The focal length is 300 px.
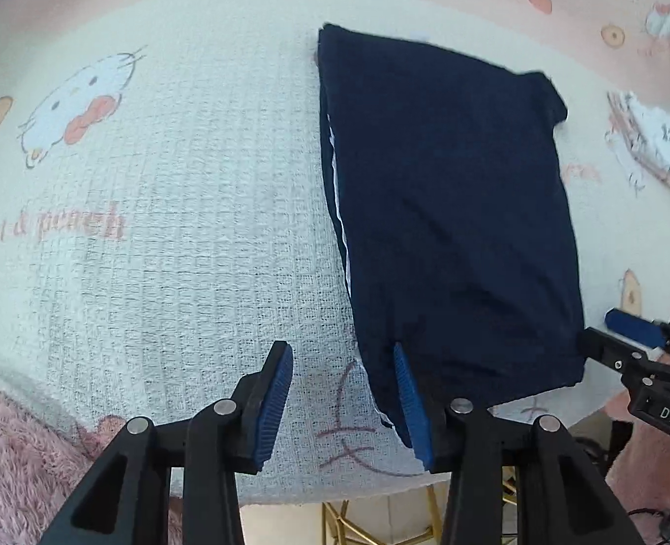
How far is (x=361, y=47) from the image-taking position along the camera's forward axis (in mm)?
176

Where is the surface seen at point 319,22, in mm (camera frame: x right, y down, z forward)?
(-16, -231, 211)

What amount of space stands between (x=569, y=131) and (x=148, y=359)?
1.388ft

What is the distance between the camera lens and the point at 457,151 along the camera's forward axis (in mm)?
171

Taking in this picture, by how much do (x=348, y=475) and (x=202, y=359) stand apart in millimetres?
97

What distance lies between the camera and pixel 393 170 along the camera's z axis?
15.9 cm

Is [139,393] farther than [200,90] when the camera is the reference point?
No

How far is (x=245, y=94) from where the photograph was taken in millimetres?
176

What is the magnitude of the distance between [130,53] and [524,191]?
1.149ft

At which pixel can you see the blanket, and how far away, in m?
[151, 240], 0.147 m

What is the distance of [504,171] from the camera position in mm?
177

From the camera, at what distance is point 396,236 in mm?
152

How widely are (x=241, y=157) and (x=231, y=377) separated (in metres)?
0.122

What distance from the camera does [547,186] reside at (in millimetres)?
185

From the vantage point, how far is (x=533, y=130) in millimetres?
193

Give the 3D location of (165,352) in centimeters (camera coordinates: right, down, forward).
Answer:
(-8.7, 4.1, 13.5)
